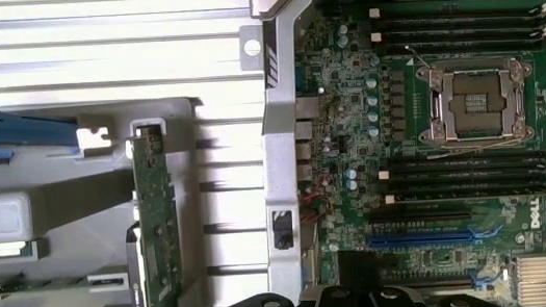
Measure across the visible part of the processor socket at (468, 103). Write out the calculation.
Physical size ≈ 8.1 cm
Endpoints: (429, 105), (523, 101)
Size in pixels = sqrt((523 - 429)^2 + (105 - 101)^2) = 94 px
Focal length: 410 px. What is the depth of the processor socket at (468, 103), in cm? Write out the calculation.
Depth = focal length * physical size / size in pixels = 410 * 8.1 / 94 = 35.3 cm
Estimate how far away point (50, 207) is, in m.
0.256
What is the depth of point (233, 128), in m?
0.377
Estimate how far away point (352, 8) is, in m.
0.356
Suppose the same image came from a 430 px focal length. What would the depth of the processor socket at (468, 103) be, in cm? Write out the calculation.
Depth = focal length * physical size / size in pixels = 430 * 8.1 / 94 = 37.1 cm
